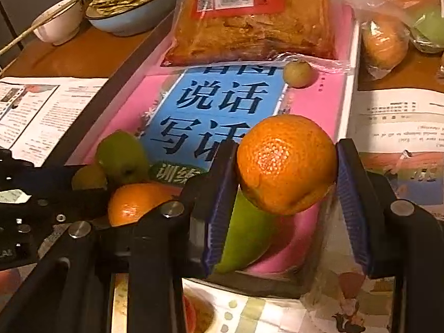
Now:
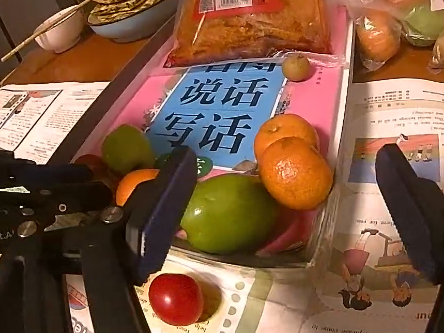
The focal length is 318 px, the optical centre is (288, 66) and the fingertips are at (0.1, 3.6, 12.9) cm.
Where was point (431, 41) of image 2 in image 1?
[440, 49]
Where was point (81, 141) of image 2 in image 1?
[76, 143]
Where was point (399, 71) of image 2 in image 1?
[405, 79]
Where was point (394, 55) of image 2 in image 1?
[401, 62]
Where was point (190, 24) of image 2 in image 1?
[188, 22]
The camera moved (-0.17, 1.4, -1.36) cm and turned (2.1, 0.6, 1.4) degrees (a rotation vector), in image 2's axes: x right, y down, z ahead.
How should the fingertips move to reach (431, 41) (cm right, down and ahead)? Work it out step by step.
Match in image 1: (440, 49)
Lens distortion: large, but it has little effect on this depth
Without the rotation = (440, 49) rotated by (-2.1, -0.6, -1.4) degrees = (435, 57)
Parallax in y = 57 - 41 = 16 px
Pixels from centre = 57 - 66 = -9 px
Depth = (focal length · move down - pixels from centre · move ahead) / parallax = (318 · 1.4 - (-9) · (-1.36)) / 16 = (445.2 - 12.24) / 16 = 432.96 / 16 = 27.1 cm
Right of the camera ≈ 13.1 cm
Down from the camera ≈ -2.3 cm
Offset = (right, down, depth) - fingertips = (13.1, -2.3, 27.1) - (0.1, 3.6, 12.9) = (13.0, -5.9, 14.2) cm
Would closing now pinch that exact spot? no
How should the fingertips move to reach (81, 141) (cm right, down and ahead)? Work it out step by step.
Match in image 1: (76, 143)
Lens distortion: too large to triangulate
Depth ≈ 23.4 cm
Right of the camera ≈ -18.5 cm
Down from the camera ≈ 6.8 cm
Offset = (right, down, depth) - fingertips = (-18.5, 6.8, 23.4) - (0.1, 3.6, 12.9) = (-18.6, 3.2, 10.5) cm
Would closing now pinch that exact spot? no
